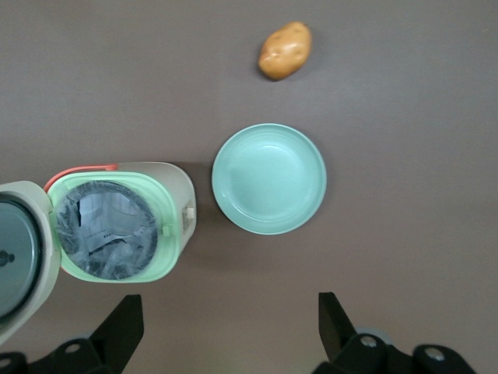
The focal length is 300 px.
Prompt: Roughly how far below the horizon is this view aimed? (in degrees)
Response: 78

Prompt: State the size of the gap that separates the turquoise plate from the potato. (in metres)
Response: 0.070

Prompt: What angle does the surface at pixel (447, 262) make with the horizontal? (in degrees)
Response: 0

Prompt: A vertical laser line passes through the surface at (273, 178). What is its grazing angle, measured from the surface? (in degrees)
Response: 89

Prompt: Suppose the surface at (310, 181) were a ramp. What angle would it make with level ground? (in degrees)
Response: 23

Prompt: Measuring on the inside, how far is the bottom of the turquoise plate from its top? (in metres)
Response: 0.019

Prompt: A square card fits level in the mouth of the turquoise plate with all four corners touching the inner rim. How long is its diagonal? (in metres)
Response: 0.188

